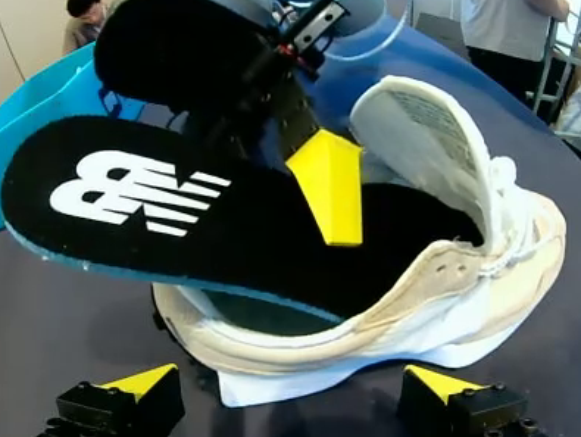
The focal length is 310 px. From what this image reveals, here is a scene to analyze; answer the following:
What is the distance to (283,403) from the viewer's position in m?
0.170

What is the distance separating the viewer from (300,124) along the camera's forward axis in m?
0.116

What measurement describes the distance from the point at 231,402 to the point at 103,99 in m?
0.390

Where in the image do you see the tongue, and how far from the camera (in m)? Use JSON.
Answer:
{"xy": [421, 136], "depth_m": 0.120}

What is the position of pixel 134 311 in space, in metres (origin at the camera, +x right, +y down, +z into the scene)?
(-0.129, 0.073, 0.225)

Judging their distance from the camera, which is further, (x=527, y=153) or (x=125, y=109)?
(x=125, y=109)

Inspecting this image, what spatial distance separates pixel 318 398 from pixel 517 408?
0.467ft

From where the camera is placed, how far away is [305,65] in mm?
144

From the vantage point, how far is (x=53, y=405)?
16.8 cm

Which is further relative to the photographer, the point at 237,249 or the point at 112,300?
the point at 112,300

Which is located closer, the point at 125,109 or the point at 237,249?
the point at 237,249

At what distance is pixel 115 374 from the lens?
0.188 metres

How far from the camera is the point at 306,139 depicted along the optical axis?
0.368 ft

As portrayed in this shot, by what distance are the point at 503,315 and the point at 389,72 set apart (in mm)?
449

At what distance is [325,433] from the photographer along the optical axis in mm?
155

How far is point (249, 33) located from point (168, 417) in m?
0.170

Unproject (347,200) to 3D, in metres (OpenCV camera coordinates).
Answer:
(0.021, -0.007, 0.111)

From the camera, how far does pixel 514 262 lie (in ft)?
0.469
